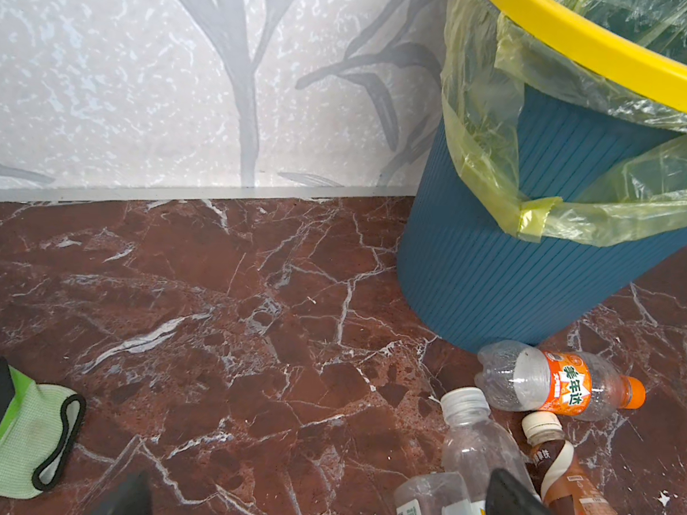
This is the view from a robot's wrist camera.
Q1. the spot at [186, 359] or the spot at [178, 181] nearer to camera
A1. the spot at [186, 359]

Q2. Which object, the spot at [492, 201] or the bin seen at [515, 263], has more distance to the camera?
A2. the bin seen at [515, 263]

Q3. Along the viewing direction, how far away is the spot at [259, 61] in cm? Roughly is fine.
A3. about 44 centimeters

